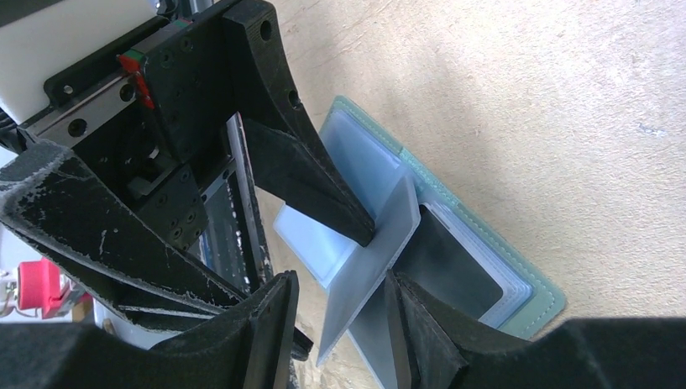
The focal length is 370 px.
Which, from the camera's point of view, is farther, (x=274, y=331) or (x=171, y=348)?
(x=274, y=331)

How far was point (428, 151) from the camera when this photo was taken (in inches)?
7.20

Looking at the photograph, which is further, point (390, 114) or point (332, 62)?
point (332, 62)

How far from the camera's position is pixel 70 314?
884 millimetres

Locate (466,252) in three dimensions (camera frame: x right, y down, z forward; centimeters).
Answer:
(5.4, 2.5, 15.9)

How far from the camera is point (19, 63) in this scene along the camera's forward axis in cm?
10.4

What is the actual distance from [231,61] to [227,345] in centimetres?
12.1

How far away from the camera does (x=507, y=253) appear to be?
0.15 m

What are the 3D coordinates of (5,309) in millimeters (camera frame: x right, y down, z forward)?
(-793, 270, 848)

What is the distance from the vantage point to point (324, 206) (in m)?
0.18

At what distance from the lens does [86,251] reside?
4.04 inches

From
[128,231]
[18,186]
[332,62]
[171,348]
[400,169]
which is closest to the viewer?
[171,348]

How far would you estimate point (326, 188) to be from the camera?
6.97 inches

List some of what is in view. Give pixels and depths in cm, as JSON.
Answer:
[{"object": "raised grey panel", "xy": [369, 262], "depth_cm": 17.9}]

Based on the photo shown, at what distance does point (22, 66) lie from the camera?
0.10 metres

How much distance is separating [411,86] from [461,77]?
0.094 ft

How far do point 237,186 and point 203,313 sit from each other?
7.98 inches

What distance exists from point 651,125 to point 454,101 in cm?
7.6
